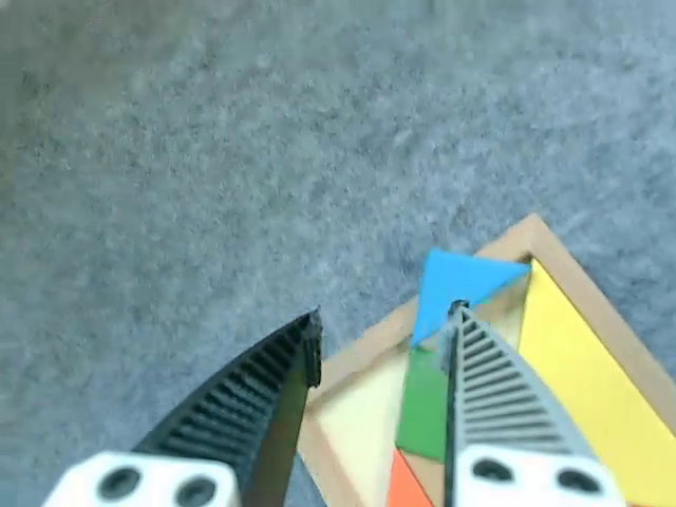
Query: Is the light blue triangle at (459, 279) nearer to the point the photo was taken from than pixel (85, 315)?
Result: Yep.
